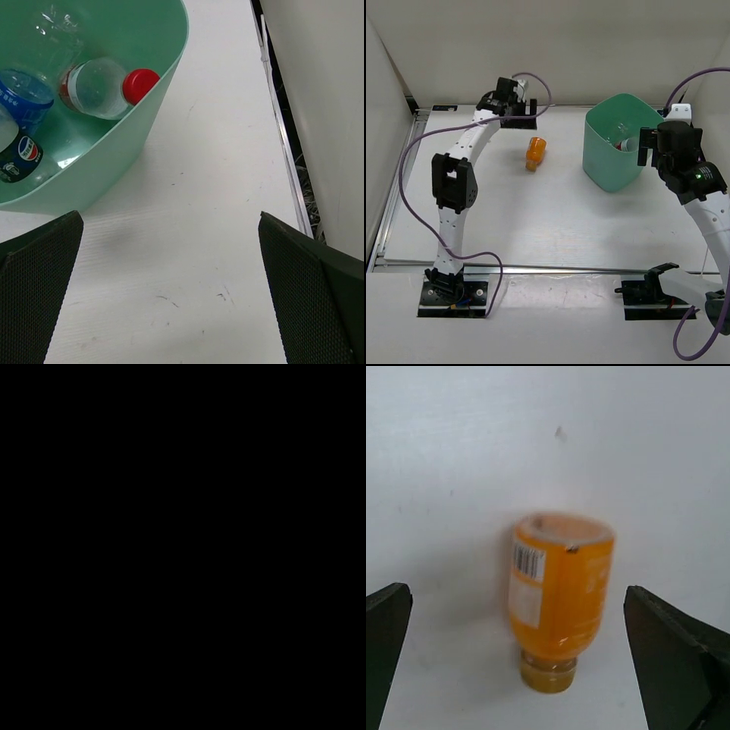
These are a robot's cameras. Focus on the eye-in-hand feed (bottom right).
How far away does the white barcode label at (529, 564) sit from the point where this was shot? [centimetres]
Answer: 23.2 centimetres.
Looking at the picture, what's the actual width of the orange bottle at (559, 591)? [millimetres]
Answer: 61 millimetres.
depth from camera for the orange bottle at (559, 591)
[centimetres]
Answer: 22.9 centimetres.
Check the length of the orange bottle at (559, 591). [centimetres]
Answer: 12.4 centimetres.
